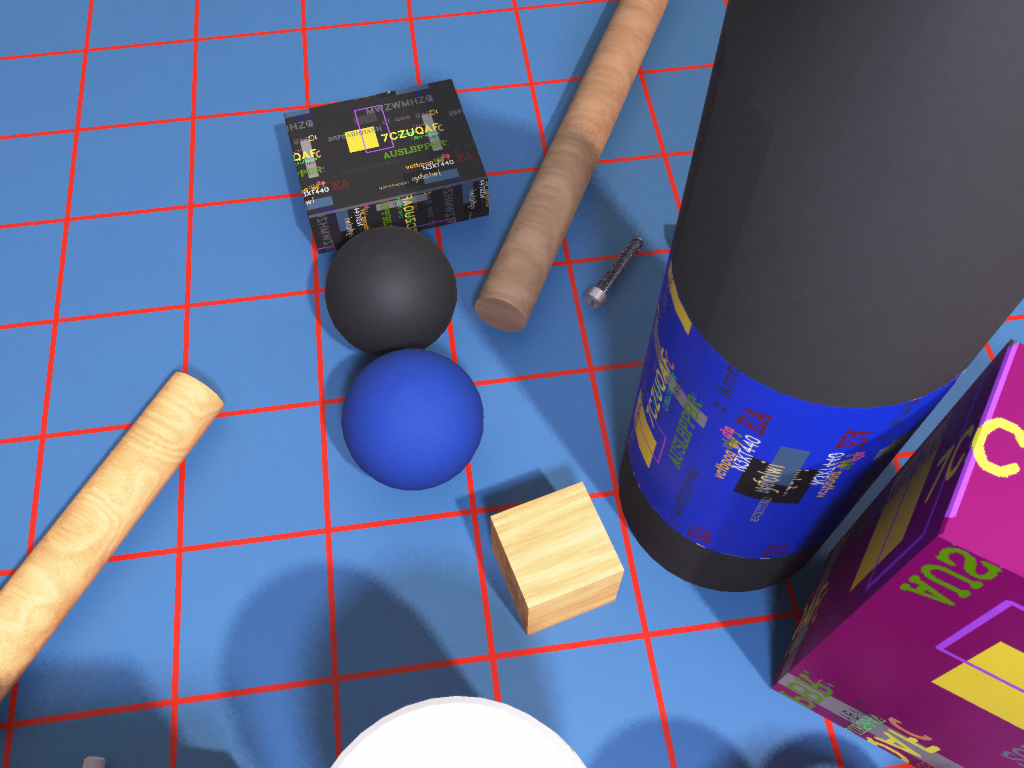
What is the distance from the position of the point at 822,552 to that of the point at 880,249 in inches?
8.82

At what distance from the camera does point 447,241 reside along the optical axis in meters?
0.46

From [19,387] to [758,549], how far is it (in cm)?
32.2

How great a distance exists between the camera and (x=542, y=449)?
16.11 inches

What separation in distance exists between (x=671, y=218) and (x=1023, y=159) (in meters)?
0.30

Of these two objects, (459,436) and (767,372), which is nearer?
(767,372)

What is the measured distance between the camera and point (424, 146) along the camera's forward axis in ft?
1.50

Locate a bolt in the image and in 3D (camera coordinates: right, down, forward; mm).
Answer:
(612, 275), at (47, -50, 445)

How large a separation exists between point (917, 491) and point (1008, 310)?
66 millimetres

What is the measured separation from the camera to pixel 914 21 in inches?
6.45

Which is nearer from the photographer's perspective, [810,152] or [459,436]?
[810,152]

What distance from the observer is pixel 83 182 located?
48.3 centimetres

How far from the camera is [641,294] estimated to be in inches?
17.66

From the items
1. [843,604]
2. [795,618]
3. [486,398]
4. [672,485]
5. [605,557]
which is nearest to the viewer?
[843,604]

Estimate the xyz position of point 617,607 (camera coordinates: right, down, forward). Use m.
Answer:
(0.041, 0.088, 0.376)

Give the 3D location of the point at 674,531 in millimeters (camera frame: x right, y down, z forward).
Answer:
(59, 54, 351)

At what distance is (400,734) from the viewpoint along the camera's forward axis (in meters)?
0.22

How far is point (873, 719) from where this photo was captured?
33.0cm
